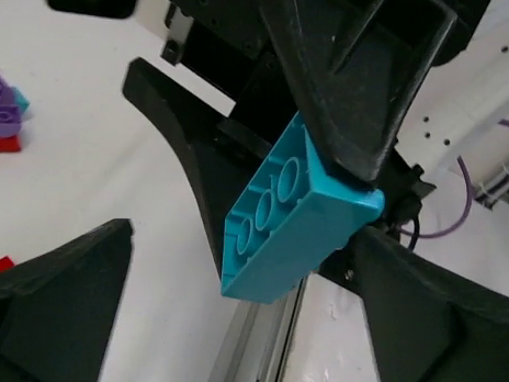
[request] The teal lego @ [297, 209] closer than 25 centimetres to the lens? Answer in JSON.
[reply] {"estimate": true}
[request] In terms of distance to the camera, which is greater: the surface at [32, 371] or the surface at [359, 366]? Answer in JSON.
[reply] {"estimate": "surface at [359, 366]"}
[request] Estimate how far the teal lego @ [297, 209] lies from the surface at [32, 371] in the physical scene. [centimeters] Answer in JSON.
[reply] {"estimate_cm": 7}
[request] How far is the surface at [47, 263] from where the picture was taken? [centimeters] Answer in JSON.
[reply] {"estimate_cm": 10}
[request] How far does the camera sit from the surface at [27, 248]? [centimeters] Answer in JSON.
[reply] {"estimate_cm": 41}
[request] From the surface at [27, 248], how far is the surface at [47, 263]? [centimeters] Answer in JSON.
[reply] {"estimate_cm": 35}
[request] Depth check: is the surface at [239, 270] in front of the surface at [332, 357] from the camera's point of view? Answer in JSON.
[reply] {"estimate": true}
